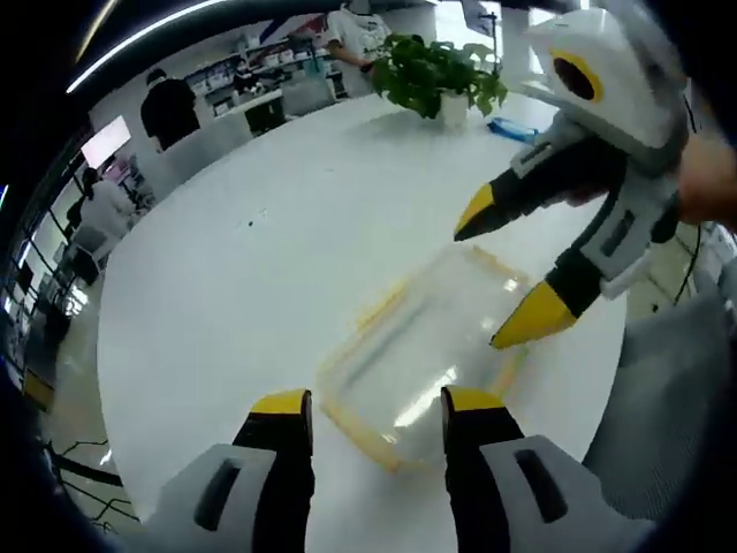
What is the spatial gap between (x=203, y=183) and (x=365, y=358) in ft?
2.489

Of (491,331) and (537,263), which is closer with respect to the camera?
(491,331)

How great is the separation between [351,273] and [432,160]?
1.071 ft

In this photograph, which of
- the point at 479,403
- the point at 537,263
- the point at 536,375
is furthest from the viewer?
the point at 537,263

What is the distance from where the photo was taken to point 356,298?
0.279m

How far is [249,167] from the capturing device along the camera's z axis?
585 mm

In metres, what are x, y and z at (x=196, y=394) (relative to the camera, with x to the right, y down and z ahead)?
(-0.221, 0.145, 0.214)

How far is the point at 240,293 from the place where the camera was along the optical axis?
0.304 metres

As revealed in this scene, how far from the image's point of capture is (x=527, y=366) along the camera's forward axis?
20.5 cm

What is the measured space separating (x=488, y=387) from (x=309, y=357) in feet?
0.605

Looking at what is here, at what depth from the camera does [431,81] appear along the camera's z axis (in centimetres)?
44.3

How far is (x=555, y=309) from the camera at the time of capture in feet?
0.312

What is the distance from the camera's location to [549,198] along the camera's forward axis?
13.1 centimetres

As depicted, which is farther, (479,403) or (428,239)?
(428,239)

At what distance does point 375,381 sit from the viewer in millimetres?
219

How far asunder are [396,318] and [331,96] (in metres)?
2.623

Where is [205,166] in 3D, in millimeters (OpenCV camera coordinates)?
(-655, -424, 702)
